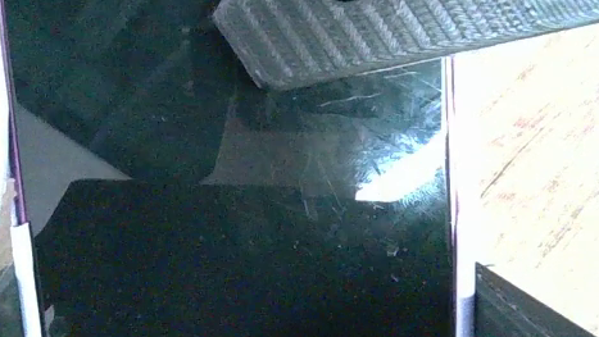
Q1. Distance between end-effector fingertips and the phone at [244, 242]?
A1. 18 mm.

